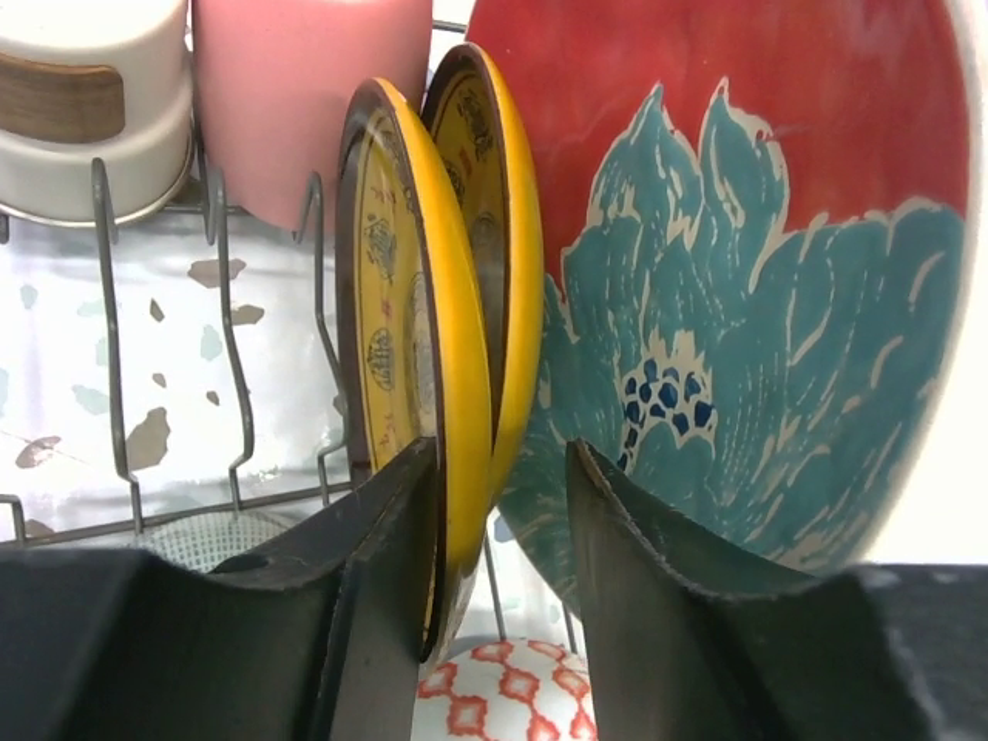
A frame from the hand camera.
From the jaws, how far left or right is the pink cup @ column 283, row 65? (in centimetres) Left 5.8 cm.
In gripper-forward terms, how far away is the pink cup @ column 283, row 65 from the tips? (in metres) 0.085 m.
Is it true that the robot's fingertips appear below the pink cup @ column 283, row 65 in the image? Yes.
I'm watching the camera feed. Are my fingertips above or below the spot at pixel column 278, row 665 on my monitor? Above.
